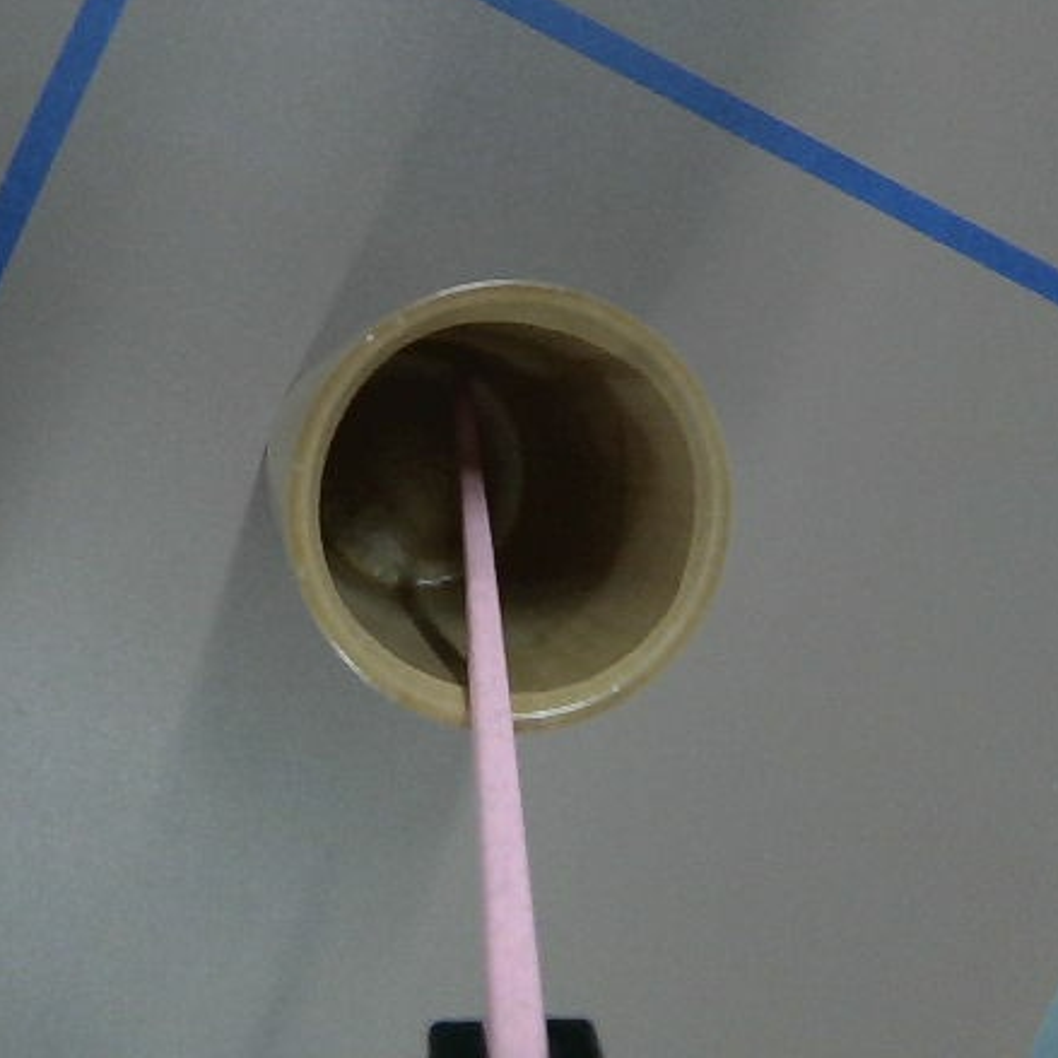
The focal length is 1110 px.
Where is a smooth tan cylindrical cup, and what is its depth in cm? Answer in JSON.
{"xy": [649, 449], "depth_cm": 22.7}
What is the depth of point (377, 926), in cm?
33.3
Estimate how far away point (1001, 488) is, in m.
0.355
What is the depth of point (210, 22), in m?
0.309
